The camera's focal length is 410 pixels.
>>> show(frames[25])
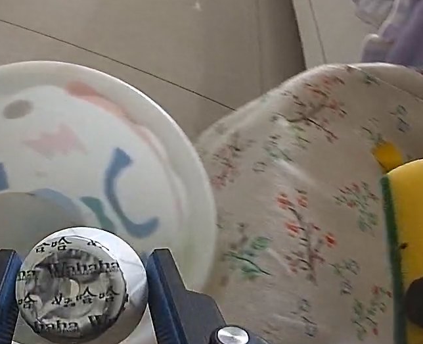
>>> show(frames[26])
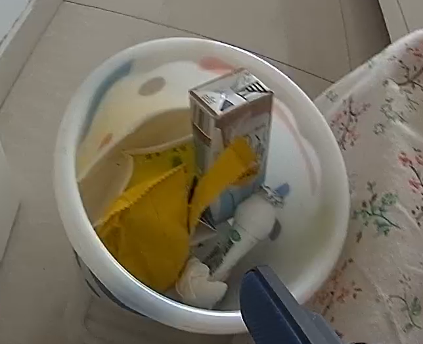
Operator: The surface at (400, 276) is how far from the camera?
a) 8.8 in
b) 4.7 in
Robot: a) 8.8 in
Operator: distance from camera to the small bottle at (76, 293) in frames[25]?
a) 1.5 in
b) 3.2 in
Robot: b) 3.2 in
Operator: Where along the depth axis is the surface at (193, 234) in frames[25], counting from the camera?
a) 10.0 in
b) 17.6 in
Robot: a) 10.0 in
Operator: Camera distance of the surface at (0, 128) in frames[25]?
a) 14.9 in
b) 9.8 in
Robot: b) 9.8 in
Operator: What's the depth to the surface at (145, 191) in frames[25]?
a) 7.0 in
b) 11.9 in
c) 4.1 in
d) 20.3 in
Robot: b) 11.9 in
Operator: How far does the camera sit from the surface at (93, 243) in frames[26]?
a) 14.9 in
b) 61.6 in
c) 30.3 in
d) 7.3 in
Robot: d) 7.3 in
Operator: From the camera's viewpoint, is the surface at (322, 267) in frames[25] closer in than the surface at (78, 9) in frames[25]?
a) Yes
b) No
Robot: a) Yes
